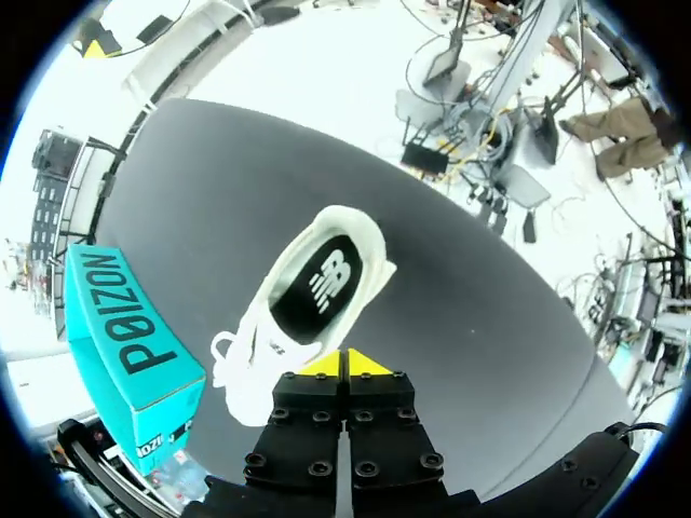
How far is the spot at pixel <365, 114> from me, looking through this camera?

107.9 cm.

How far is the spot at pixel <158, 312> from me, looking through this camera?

30.7 cm.

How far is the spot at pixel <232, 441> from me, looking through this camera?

27.6 cm.

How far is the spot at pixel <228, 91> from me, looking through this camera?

126.2 cm.

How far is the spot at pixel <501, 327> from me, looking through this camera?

23.2 cm.

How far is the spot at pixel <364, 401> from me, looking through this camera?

7.2 cm.

